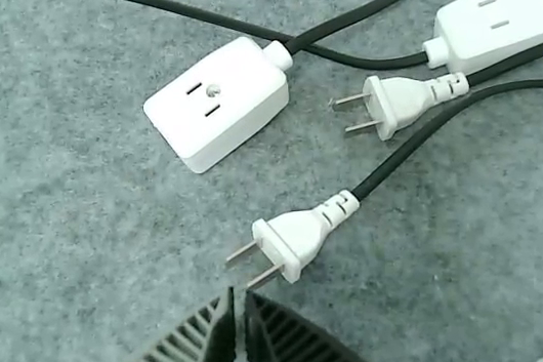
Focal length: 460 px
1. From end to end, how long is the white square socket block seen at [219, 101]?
4.4 centimetres, roughly.
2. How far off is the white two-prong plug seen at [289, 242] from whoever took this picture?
It's roughly 14.2 centimetres from the lens.
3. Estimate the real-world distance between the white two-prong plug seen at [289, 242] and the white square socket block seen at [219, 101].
I get 5.1 centimetres.
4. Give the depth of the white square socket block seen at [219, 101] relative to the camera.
It's roughly 15.0 centimetres from the lens.
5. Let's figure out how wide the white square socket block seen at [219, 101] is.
Something like 2.9 centimetres.
